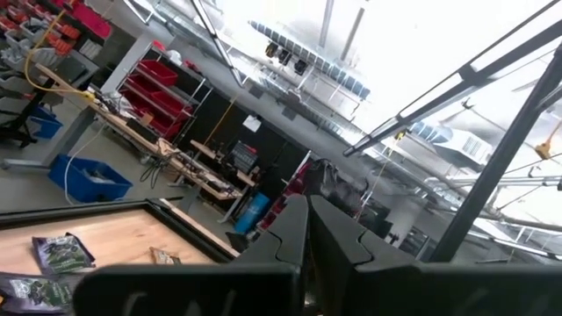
- Need the closer of the point at (208,81) and the point at (56,87) to the camera.
- the point at (56,87)
- Estimate depth: the point at (540,231). Give it in meters.
- roughly 3.81 m
- Looking from the camera, how much further away is the point at (154,125) than the point at (139,170) (meters)?
- roughly 1.08 m
- how far away is the point at (540,231) from the point at (56,87)
Give it in meters.
- roughly 5.73 m
